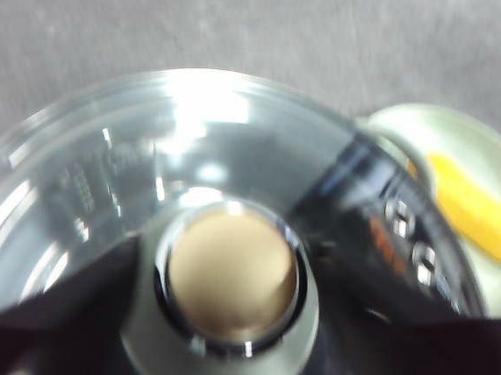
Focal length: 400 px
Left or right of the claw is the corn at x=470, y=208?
right
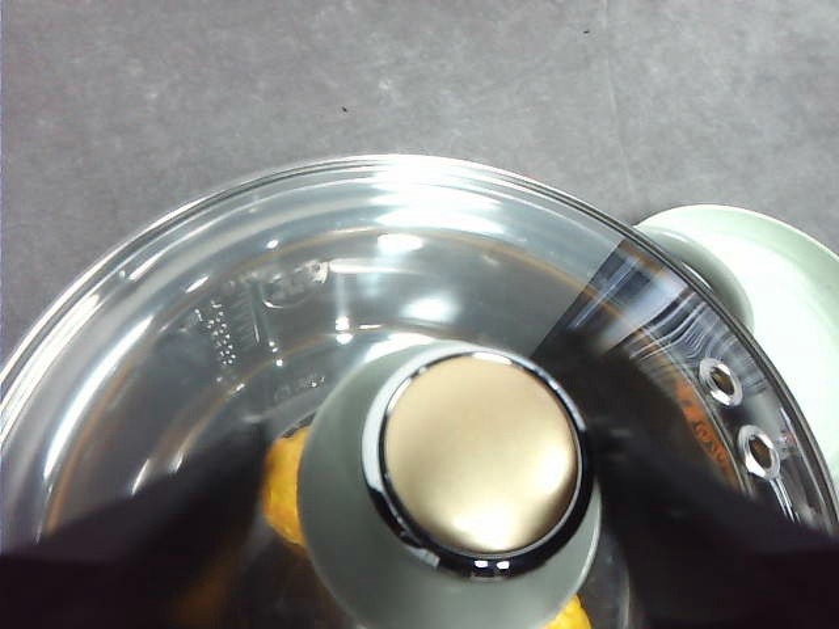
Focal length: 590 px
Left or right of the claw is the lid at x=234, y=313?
left
